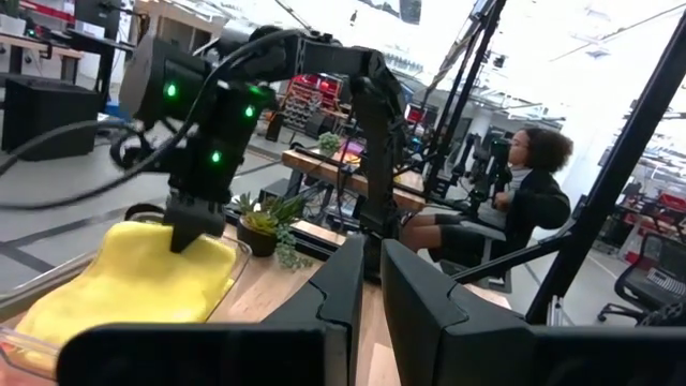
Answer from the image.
Align with the yellow towel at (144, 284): left or right?
Answer: left
how far ahead of the gripper tips is the yellow towel along its axis
(in metres)
Answer: 0.239 meters
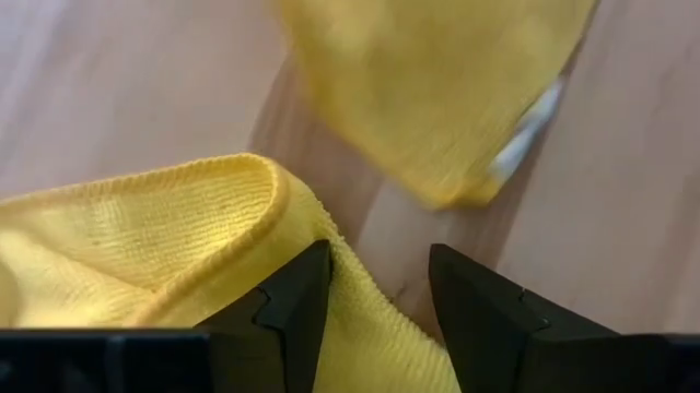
Align with the yellow towel at (429, 71): left or right?
Answer: right
how far ahead of the gripper tips is the yellow towel at (429, 71) along its axis
(in metres)
Answer: 0.015 meters
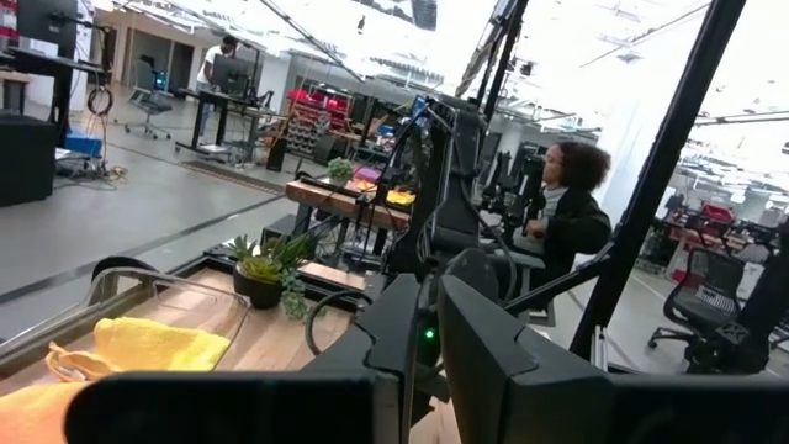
Align with the orange microfiber towel at (33, 407): left or right?
Answer: left
how far ahead of the gripper tips is the orange microfiber towel at (33, 407) along its axis
(in metres)
Answer: 0.152 meters
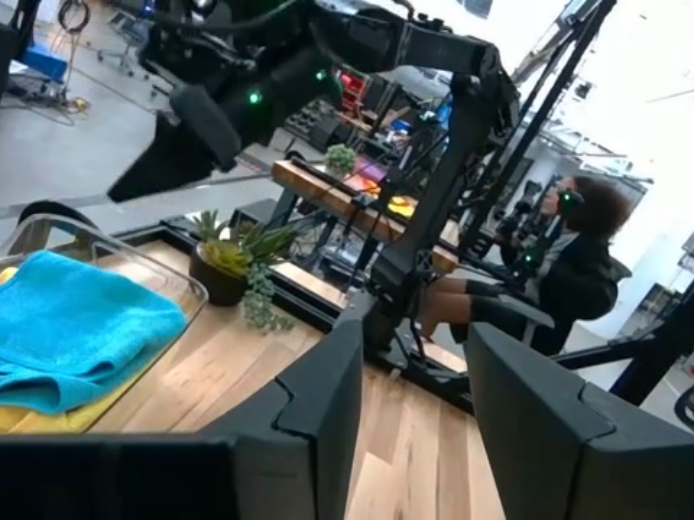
Align with the towel at (35, 344): left or right?
Answer: left
how far ahead of the gripper tips is the towel at (35, 344) along its axis
(in metres)
Answer: 0.195 meters
